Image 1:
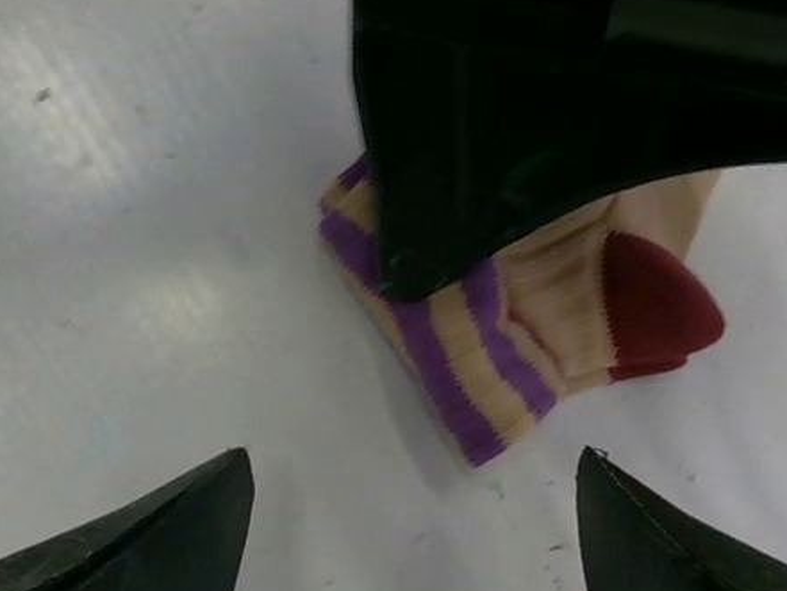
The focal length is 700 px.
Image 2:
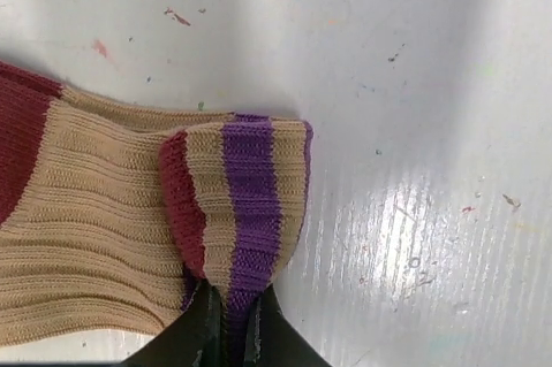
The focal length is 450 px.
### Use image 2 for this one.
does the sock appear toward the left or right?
left

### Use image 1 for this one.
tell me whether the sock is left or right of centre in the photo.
right

